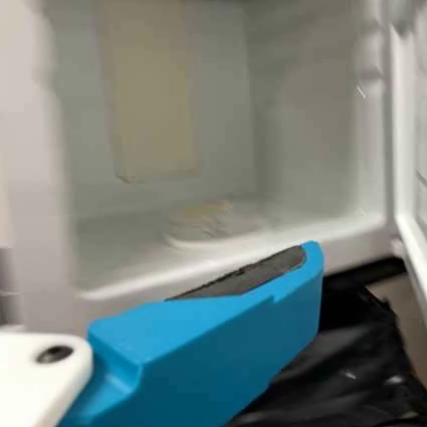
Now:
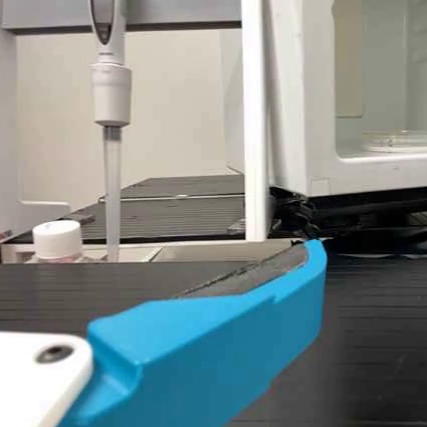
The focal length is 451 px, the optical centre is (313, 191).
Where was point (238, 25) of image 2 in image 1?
out of view
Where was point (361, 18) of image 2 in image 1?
[188, 54]
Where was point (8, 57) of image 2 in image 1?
out of view
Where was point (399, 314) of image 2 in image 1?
out of view
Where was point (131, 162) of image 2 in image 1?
out of view
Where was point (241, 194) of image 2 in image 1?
hidden
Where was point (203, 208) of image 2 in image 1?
out of view
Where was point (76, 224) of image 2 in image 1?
out of view
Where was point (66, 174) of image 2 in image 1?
out of view
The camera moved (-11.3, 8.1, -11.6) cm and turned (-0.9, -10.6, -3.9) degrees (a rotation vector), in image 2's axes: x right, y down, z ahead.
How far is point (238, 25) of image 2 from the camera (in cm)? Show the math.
Same point in image 1: out of view, so can't triangulate
Depth by eye ~ 44.7 cm
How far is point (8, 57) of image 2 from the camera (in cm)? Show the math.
Same point in image 1: out of view, so can't triangulate
Depth by eye ~ 44.2 cm
